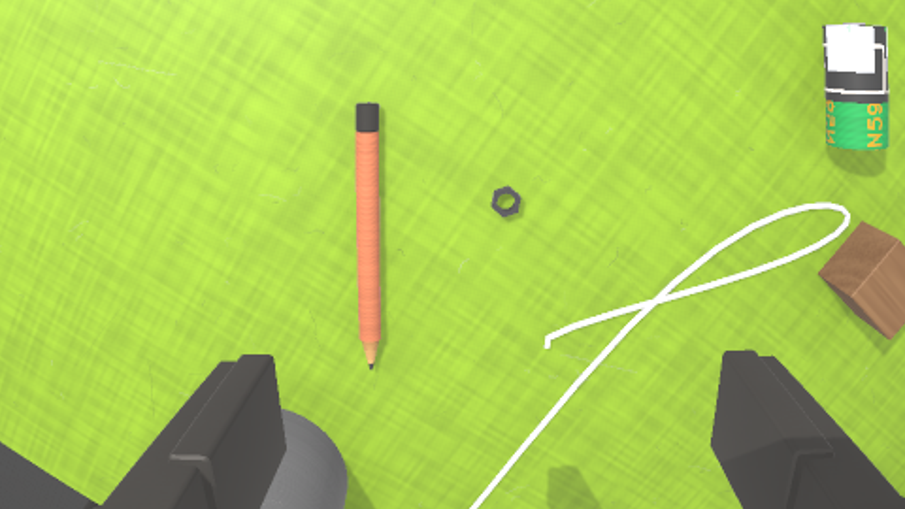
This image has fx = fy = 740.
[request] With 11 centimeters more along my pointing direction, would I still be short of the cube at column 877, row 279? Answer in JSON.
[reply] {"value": true}
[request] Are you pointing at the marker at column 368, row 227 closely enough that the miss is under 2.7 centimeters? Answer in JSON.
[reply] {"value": false}
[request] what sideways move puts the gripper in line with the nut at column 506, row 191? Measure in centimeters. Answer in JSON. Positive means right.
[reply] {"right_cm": 0.7}
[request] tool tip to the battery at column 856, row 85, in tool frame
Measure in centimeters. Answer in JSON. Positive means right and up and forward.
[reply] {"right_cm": 17.4, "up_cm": 6.3, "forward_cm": 19.9}
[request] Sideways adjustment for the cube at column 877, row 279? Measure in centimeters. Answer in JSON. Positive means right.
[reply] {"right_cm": 19.6}
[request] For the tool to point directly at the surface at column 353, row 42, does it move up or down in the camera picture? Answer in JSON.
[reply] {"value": "up"}
